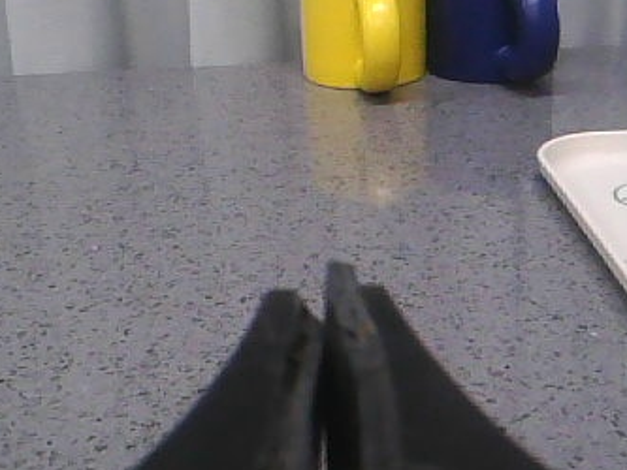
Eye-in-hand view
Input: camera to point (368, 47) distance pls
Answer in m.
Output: Approximately 0.56 meters
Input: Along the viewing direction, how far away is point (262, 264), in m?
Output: Approximately 0.38 meters
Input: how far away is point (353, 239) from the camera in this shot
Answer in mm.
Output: Approximately 397 millimeters
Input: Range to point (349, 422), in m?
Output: Approximately 0.10 meters
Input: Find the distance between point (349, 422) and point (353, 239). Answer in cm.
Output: Approximately 30 centimeters
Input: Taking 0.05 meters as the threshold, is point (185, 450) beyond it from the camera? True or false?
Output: True
